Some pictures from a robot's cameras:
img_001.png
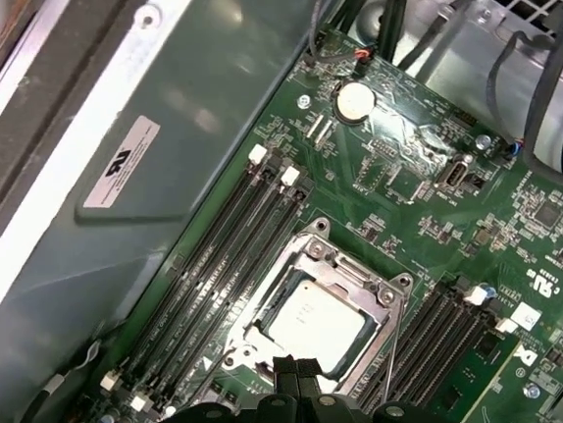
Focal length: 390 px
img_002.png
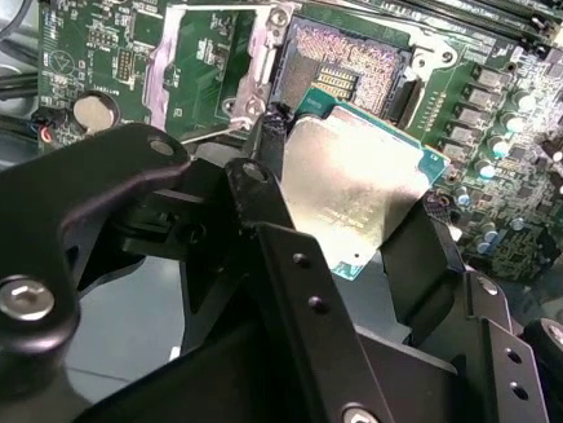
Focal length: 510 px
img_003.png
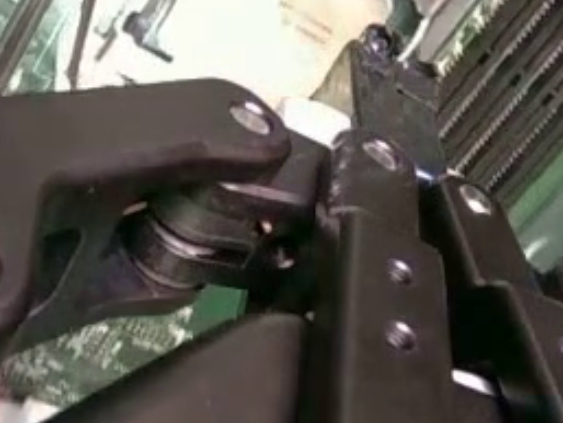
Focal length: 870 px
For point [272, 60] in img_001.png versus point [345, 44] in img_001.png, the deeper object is point [345, 44] in img_001.png.
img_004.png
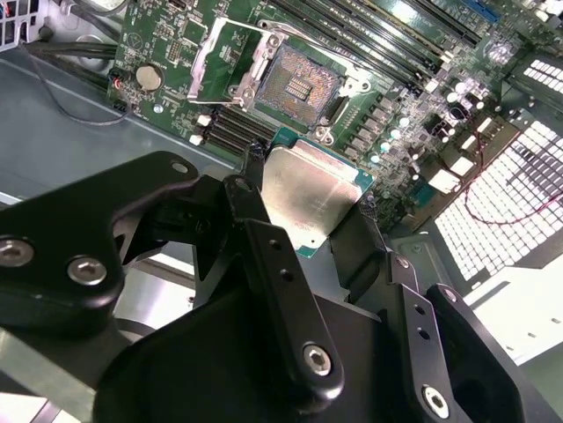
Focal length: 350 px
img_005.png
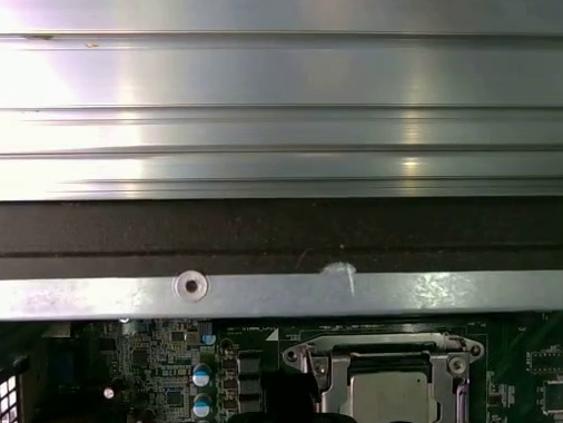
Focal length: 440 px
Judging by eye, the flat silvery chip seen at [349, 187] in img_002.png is 0.143 m from the camera.
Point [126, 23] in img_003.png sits 0.193 m from the camera.
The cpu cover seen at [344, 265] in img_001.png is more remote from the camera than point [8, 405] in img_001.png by 0.063 m.
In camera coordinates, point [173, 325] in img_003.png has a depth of 0.252 m.
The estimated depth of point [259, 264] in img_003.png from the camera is 0.115 m.
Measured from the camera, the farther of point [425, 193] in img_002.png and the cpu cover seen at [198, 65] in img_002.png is the cpu cover seen at [198, 65] in img_002.png.
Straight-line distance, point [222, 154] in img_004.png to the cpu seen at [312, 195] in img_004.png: 0.200 m.
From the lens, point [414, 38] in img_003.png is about 0.197 m away.
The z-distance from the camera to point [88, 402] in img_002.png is 0.066 m.
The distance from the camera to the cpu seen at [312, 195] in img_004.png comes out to 0.144 m.
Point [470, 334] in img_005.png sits 0.228 m from the camera.
